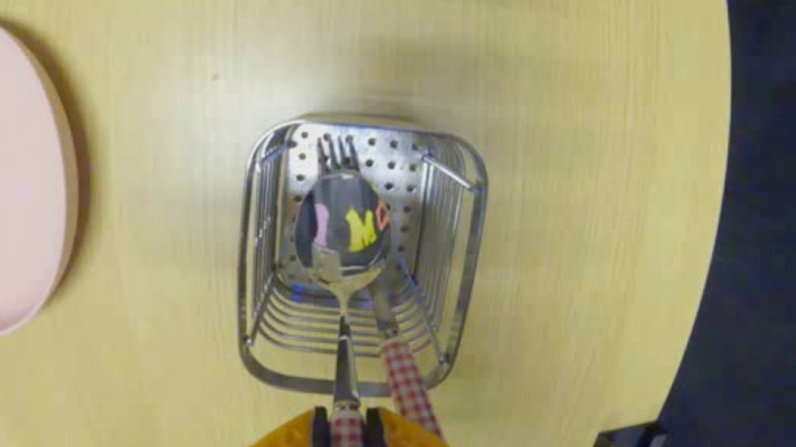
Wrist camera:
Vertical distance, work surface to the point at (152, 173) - 0.0 centimeters
